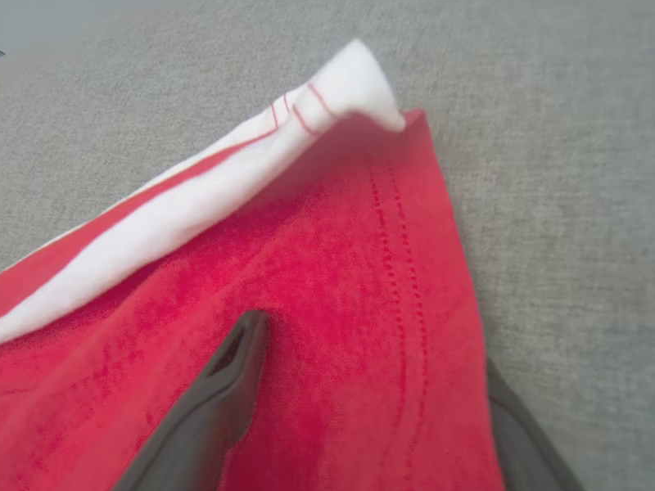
**Question:** Which is nearer to the camera, would you say: the point at x=68, y=170 or the point at x=646, y=183? Tell me briefly.
**Answer:** The point at x=646, y=183 is in front.

**Question:** Which is nearer to the camera, would you say: the point at x=157, y=121 or the point at x=74, y=336? Tell me briefly.
**Answer:** The point at x=74, y=336 is in front.

**Question:** Which is nearer to the camera, would you say: the point at x=632, y=73 or the point at x=240, y=80? Tell me briefly.
**Answer:** The point at x=632, y=73 is in front.

**Question:** Please tell me the depth of the point at x=417, y=78 as seen from the camera. A rough figure will do. Tell me briefly.
**Answer:** 5 inches, roughly.

